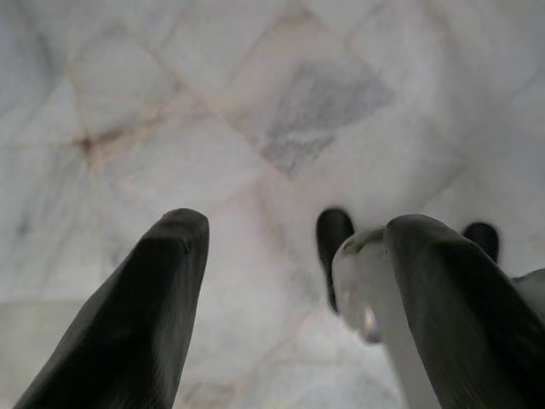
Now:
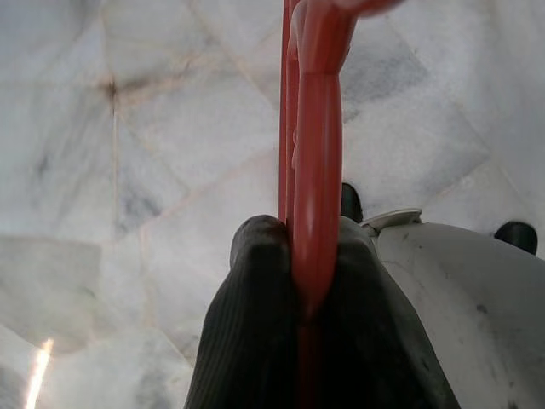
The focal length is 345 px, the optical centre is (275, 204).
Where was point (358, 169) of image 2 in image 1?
[339, 193]
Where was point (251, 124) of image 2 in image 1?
[229, 162]
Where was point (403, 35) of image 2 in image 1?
[365, 59]
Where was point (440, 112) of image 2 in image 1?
[412, 128]
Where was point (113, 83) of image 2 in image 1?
[87, 138]
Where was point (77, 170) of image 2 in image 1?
[60, 228]
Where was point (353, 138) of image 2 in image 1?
[331, 164]
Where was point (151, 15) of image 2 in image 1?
[118, 68]
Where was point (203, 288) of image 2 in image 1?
[201, 332]
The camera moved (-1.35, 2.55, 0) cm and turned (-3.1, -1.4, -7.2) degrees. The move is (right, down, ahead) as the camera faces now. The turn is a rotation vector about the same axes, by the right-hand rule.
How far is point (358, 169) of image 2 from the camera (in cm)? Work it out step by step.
In image 1: (339, 193)
Lens distortion: small
Without the rotation = (339, 193) rotated by (3.1, 1.4, 7.2) degrees = (350, 183)
Disparity in y = 183 - 169 = 14 px
Pixels from centre = 183 - 204 = -21 px
Depth = (focal length × move down - pixels from centre × move ahead) / disparity = (345 × 2.55 - (-21) × 0) / 14 = (879.75 - 0) / 14 = 879.75 / 14 = 62.8 cm
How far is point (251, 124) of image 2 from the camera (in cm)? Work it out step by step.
In image 1: (229, 162)
Lens distortion: small
Without the rotation = (229, 162) rotated by (3.1, 1.4, 7.2) degrees = (244, 138)
Disparity in y = 138 - 124 = 14 px
Pixels from centre = 138 - 204 = -66 px
Depth = (focal length × move down - pixels from centre × move ahead) / disparity = (345 × 2.55 - (-66) × 0) / 14 = (879.75 - 0) / 14 = 879.75 / 14 = 62.8 cm
